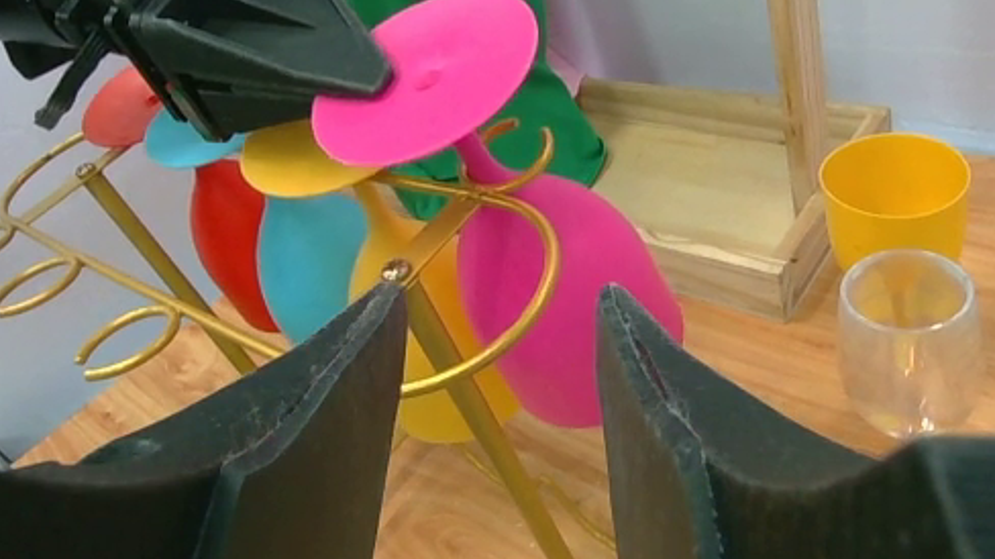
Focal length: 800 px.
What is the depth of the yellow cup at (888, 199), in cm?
45.4
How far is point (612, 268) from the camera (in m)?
0.308
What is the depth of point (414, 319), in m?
0.246
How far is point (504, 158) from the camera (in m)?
0.822
